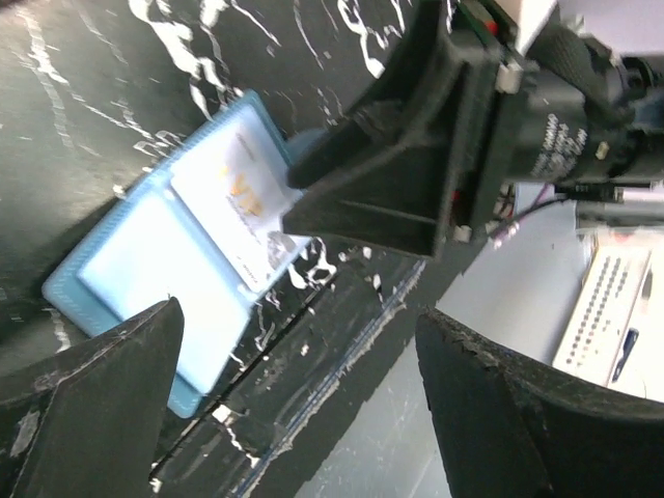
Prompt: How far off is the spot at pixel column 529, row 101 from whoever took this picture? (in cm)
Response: 17 cm

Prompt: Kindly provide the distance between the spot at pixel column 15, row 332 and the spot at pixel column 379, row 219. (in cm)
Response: 18 cm

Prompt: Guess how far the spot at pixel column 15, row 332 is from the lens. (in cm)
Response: 19 cm

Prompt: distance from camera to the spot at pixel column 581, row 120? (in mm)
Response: 192 mm

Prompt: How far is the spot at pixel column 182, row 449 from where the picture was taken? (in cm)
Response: 26 cm

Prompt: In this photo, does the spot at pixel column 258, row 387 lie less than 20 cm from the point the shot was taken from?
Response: No

